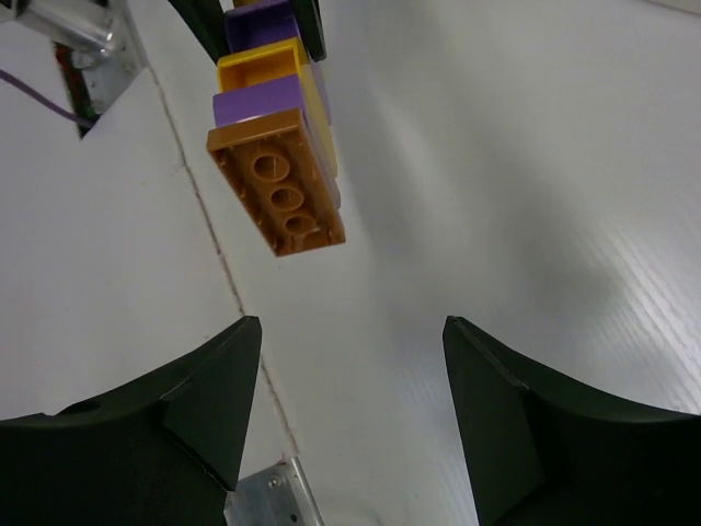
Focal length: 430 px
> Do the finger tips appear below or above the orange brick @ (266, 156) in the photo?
Below.
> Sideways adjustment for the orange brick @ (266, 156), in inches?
1.1 in left.
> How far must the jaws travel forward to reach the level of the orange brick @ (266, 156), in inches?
~1.7 in.
